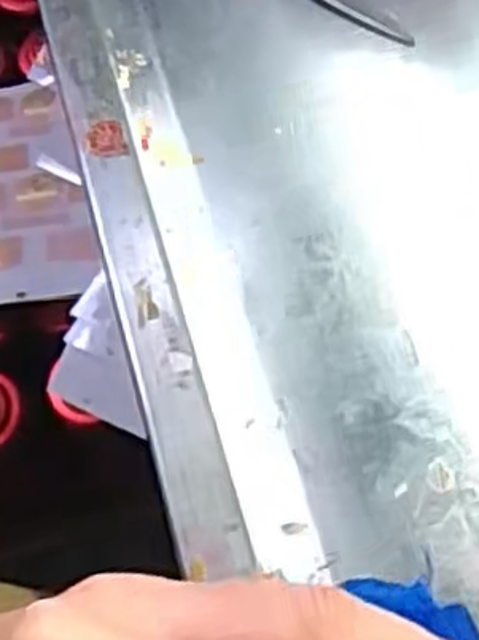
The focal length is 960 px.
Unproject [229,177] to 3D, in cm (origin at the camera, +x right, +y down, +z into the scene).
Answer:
(-0.4, -5.9, 39.9)

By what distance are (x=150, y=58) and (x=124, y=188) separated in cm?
7.5

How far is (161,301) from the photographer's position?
370 millimetres

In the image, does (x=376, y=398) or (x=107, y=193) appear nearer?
(x=376, y=398)

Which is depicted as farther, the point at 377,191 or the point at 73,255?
the point at 73,255

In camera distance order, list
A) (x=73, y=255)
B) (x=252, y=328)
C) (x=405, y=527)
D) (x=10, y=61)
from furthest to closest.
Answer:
(x=10, y=61), (x=73, y=255), (x=252, y=328), (x=405, y=527)

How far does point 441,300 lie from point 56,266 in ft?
1.755

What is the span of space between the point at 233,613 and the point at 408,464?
0.142 metres

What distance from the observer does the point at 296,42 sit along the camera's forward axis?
42.8 cm

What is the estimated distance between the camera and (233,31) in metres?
0.435

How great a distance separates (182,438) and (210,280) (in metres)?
0.063

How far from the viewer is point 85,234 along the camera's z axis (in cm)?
85.2

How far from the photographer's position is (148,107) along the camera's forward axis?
41.5 cm

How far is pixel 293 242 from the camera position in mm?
379

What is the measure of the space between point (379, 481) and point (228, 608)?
0.442 feet

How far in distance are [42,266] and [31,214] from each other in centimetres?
5.8

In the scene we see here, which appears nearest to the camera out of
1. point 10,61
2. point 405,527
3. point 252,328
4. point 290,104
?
point 405,527

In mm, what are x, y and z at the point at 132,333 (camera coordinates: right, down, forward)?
(-39, 4, 364)

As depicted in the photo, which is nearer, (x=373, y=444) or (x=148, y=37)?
(x=373, y=444)

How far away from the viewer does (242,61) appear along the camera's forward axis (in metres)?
0.428

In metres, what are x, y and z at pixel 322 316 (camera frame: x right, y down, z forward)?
(0.032, -0.002, 0.365)

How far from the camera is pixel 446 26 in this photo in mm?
426

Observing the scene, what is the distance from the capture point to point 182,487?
1.106ft
